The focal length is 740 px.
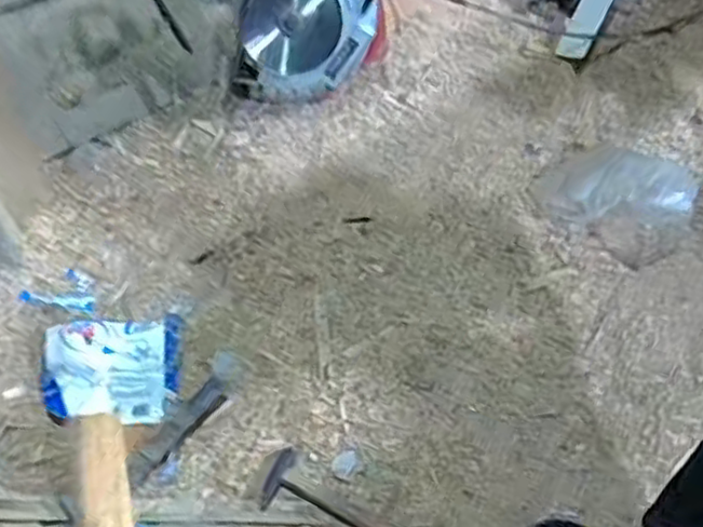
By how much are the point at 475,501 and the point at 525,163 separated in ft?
1.794

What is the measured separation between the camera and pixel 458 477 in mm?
842

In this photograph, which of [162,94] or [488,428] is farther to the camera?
[162,94]

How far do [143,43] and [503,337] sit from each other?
0.769 metres

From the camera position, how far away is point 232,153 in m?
1.126

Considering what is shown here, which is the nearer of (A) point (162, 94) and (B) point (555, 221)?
(B) point (555, 221)

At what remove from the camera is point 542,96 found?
1.244m

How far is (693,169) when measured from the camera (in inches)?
47.21

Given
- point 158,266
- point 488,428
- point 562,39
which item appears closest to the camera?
point 488,428

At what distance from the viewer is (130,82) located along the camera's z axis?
1.200 metres

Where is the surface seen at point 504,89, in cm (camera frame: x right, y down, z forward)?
(25.7, -29.2, 124.0)

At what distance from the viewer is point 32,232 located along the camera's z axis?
1036 millimetres

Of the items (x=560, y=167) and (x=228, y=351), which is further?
(x=560, y=167)

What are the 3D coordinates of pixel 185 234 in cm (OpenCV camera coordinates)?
(-23.2, -4.0, 103.2)

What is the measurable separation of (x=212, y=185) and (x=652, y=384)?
657 millimetres

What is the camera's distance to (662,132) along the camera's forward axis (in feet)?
4.111

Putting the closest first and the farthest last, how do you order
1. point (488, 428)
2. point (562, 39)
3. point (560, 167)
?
point (488, 428) < point (560, 167) < point (562, 39)

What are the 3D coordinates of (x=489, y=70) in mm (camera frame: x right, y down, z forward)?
(234, -327, 1255)

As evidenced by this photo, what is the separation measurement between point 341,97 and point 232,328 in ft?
1.442

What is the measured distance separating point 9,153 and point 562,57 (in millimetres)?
898

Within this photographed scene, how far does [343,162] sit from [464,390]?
1.349 ft

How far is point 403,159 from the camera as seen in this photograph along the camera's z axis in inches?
45.26

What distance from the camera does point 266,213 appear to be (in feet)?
3.454
